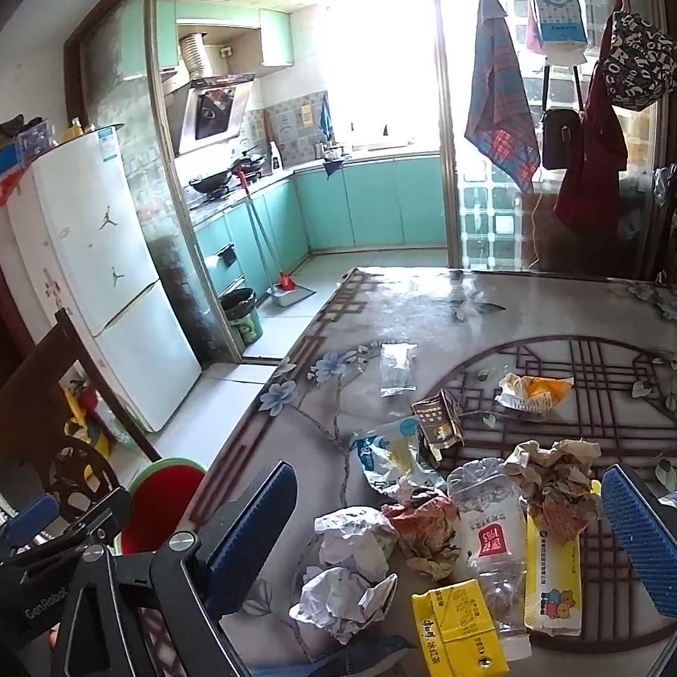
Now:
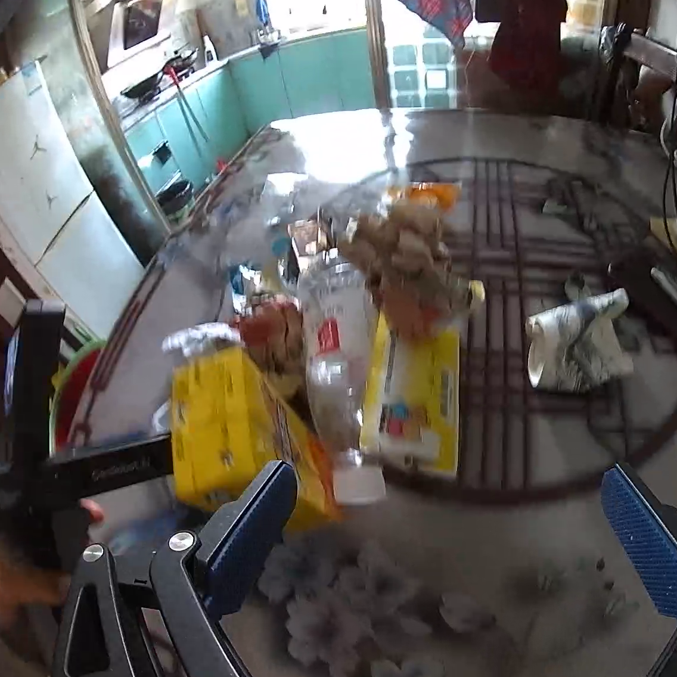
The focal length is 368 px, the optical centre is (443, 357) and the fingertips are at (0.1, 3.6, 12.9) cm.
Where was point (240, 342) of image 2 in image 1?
[392, 529]
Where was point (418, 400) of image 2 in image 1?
[566, 586]
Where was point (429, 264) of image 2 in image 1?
[587, 491]
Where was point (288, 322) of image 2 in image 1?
[447, 519]
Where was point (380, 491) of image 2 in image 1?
[528, 651]
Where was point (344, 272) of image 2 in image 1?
[500, 480]
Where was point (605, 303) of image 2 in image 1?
out of view
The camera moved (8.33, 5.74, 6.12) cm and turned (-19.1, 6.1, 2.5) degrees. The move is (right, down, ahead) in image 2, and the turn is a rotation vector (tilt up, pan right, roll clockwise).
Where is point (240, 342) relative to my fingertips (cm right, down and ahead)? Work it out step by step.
In image 1: (392, 529)
Lens distortion: too large to triangulate
Estimated depth ≈ 24.1 cm
Right of the camera ≈ -14.9 cm
Down from the camera ≈ -1.1 cm
From the fingertips = (right, down, depth) − fingertips = (-14.9, -1.1, 24.1) − (0.1, 3.6, 12.9) = (-15.0, -4.7, 11.2) cm
Would closing now pinch that exact spot? no
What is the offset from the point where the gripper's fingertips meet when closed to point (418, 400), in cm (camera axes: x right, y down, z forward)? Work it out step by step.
In image 1: (566, 586)
Lens distortion: too large to triangulate
Estimated depth ≈ 20.8 cm
Right of the camera = (x − centre x) × depth / focal length = (418 − 443) × 20.8 / 368 = -1.4 cm
Down from the camera = (y − centre y) × depth / focal length = (400 − 357) × 20.8 / 368 = 2.4 cm
From the fingertips = (right, down, depth) − fingertips = (-1.4, 2.4, 20.8) − (0.1, 3.6, 12.9) = (-1.5, -1.2, 7.9) cm
Would closing now pinch that exact spot? no
